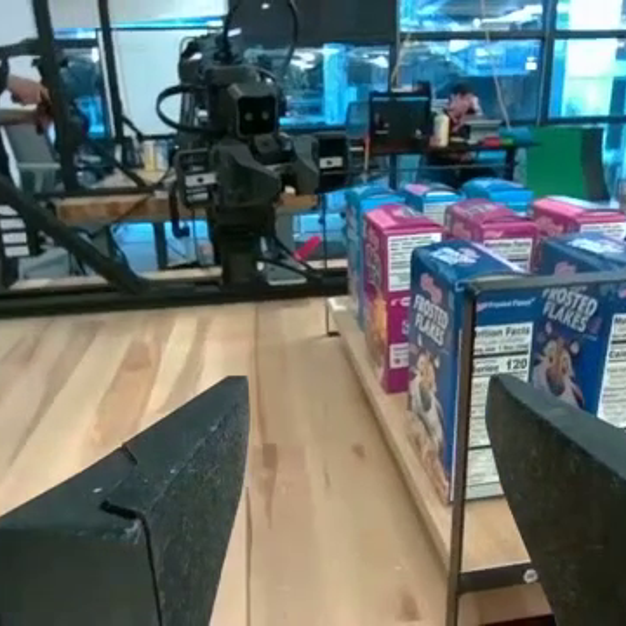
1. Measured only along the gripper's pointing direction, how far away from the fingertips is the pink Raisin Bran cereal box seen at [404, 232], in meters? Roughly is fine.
0.28 meters
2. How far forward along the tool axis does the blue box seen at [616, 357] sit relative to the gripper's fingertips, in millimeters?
149 millimeters
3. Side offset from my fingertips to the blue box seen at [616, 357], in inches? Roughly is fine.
Right: 5 inches
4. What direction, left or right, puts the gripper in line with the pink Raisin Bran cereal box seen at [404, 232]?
Right
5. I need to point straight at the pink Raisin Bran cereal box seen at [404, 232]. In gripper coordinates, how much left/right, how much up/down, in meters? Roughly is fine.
Right: 0.04 meters / down: 0.03 meters
